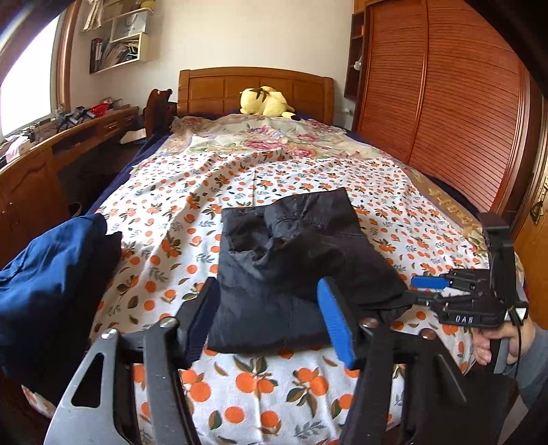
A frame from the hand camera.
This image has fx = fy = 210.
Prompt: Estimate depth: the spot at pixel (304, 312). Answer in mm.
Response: 250 mm

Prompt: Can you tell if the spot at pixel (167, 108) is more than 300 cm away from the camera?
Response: no

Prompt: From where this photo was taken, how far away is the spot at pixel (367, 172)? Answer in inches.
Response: 33.1 in

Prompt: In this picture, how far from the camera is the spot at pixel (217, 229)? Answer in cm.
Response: 44.7 cm

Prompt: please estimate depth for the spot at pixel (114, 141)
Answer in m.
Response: 1.171 m

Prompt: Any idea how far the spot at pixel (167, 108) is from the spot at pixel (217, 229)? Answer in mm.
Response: 1360 mm

